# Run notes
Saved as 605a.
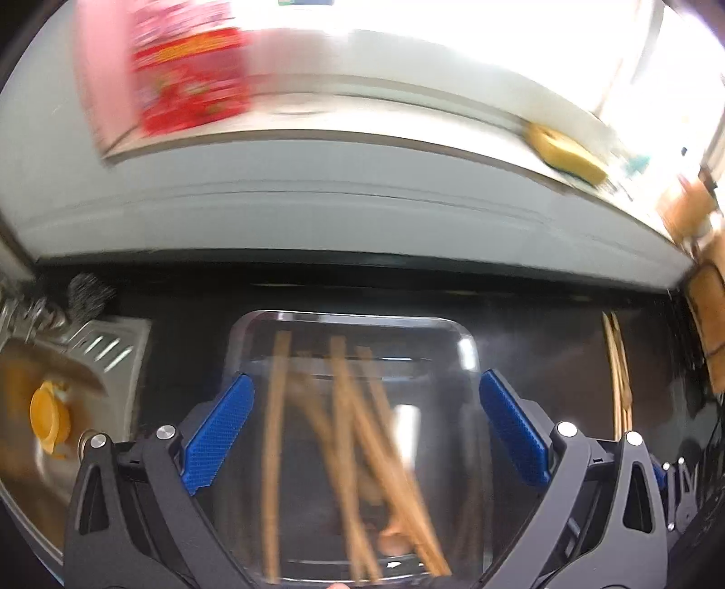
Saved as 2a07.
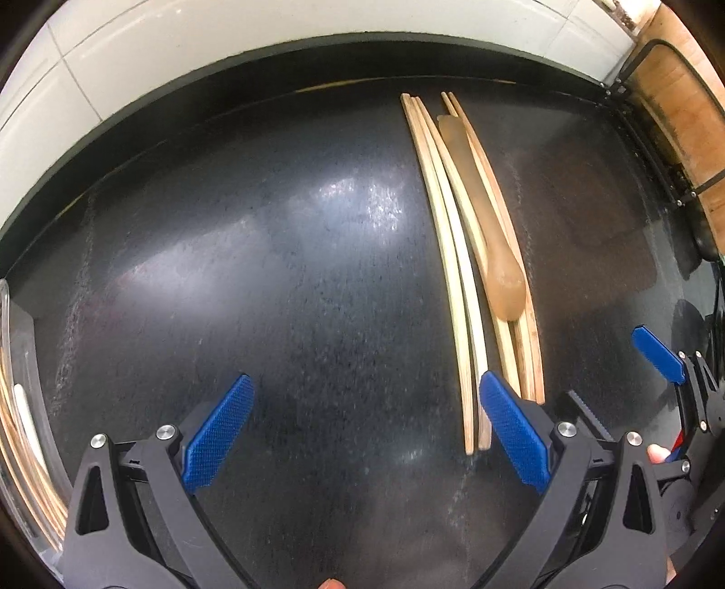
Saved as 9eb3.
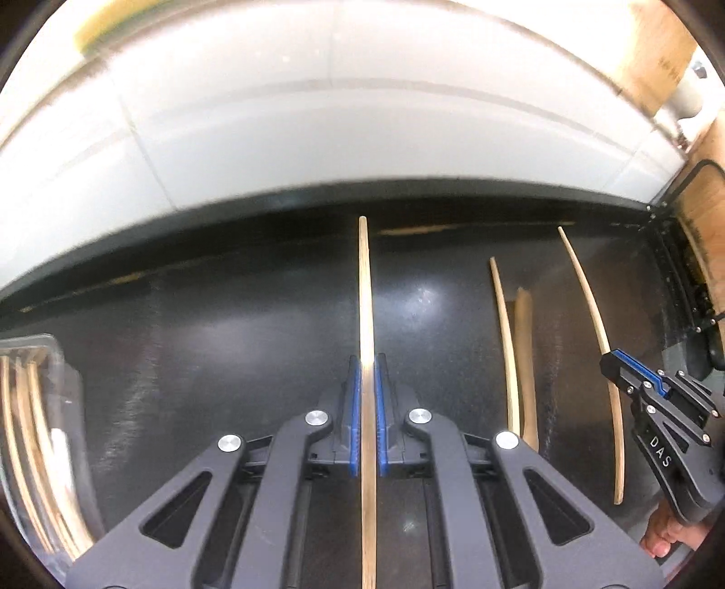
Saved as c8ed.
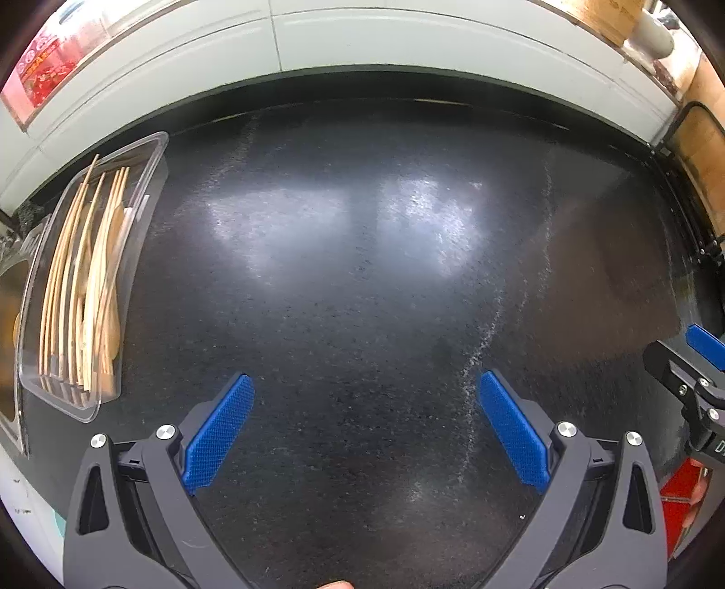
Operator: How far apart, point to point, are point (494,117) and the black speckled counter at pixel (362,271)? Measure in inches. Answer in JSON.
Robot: {"value_in": 10.8}
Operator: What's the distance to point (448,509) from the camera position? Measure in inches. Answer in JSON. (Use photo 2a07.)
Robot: {"value_in": 4.3}
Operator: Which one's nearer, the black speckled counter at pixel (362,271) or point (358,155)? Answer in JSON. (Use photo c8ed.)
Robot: {"value": "black speckled counter at pixel (362,271)"}
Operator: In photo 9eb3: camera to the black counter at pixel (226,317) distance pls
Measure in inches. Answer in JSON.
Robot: {"value_in": 6.7}
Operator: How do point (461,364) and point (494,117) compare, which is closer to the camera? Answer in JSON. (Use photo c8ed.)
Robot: {"value": "point (461,364)"}
